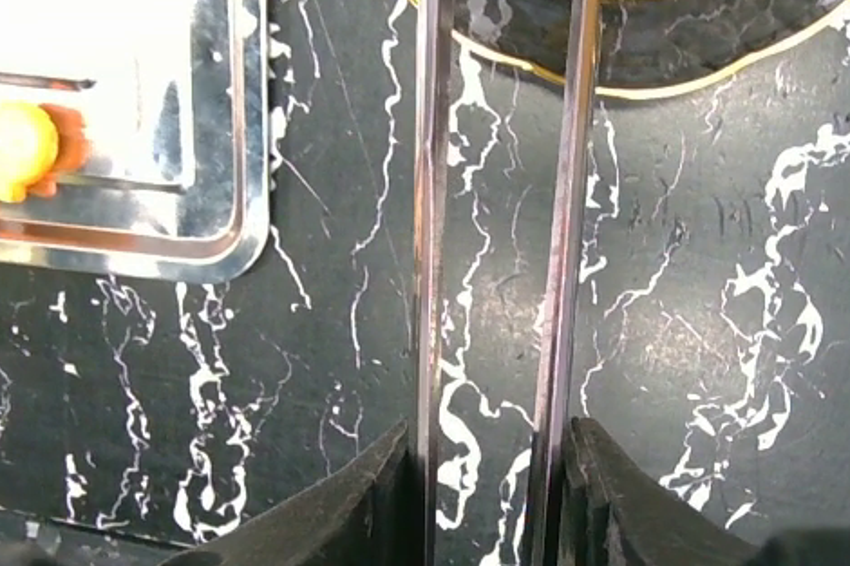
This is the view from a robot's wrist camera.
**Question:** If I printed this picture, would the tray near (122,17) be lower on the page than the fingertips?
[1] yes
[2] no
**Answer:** 2

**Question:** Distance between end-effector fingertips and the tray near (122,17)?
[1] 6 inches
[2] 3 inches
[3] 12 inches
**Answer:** 3

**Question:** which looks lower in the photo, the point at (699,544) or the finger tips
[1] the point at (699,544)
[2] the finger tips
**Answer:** 1

